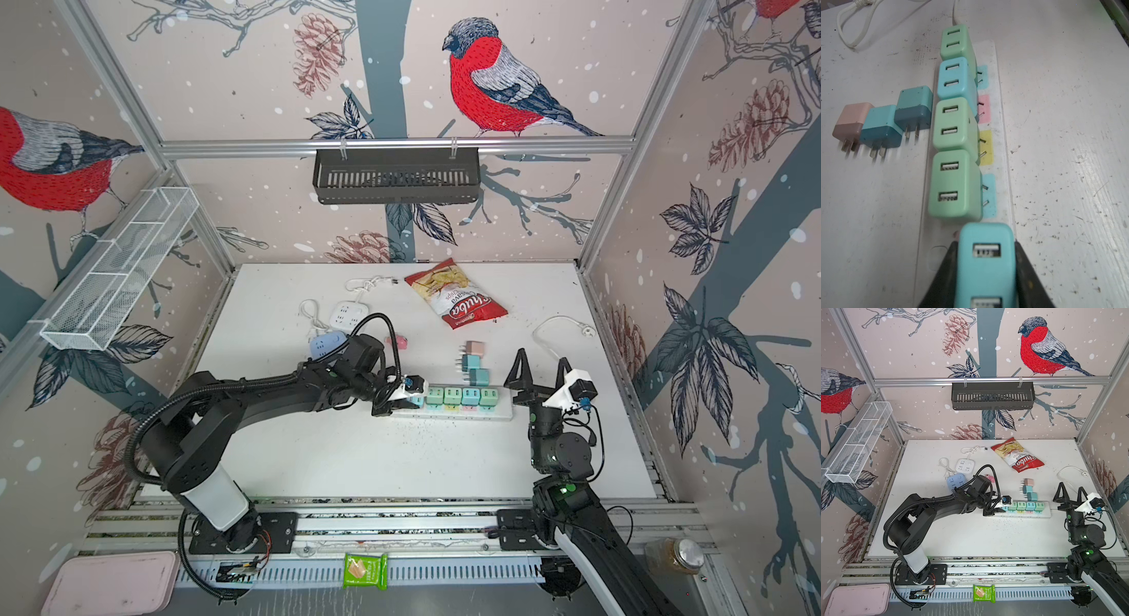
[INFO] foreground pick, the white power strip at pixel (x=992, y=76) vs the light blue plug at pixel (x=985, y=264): the light blue plug
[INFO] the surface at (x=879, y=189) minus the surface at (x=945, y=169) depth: 0.094 m
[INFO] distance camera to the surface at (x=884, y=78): 0.286 m
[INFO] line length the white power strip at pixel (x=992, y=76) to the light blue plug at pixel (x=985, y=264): 0.175 m
